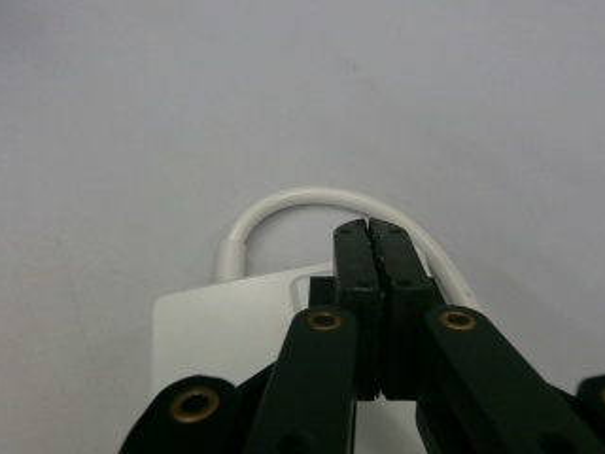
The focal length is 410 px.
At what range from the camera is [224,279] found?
145 mm

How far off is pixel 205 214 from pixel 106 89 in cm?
9.7

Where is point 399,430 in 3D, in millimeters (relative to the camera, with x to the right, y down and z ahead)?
(27, 57, 113)

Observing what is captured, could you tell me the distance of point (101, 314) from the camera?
0.153 metres

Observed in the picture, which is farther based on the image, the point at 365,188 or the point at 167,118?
the point at 167,118

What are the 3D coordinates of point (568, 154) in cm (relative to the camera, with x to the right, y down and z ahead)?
(11.6, -3.2, 17.0)

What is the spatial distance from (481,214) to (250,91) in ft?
0.405

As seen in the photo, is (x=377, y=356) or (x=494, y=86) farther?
(x=494, y=86)

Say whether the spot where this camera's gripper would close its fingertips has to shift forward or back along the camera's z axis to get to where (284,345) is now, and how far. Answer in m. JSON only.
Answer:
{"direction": "back", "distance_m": 0.045}

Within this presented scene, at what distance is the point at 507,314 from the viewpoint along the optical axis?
0.139 m

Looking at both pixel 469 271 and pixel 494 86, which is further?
pixel 494 86

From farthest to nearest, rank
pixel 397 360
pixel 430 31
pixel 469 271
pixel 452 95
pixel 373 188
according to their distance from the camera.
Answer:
pixel 430 31 → pixel 452 95 → pixel 373 188 → pixel 469 271 → pixel 397 360

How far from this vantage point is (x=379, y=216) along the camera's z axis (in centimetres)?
15.8

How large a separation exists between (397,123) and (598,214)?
91 millimetres

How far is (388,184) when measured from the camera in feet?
0.559

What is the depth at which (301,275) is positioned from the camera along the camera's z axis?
0.126 metres

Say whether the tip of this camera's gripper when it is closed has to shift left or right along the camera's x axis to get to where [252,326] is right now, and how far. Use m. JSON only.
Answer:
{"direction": "left", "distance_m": 0.031}

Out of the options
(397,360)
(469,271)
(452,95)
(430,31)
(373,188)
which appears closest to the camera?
(397,360)

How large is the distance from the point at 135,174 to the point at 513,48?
0.648 ft

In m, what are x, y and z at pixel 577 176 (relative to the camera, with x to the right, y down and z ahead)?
(0.116, -0.021, 0.164)

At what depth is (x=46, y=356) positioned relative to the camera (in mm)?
147

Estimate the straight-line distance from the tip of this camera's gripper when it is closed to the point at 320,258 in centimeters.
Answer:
4.5

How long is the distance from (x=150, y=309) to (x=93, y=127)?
0.101 metres

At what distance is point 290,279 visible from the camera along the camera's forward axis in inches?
4.95

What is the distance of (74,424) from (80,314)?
3.7 centimetres

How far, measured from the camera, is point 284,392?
0.183 ft

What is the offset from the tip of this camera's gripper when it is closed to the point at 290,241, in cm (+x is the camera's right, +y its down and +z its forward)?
(-2.1, -0.1, 4.8)
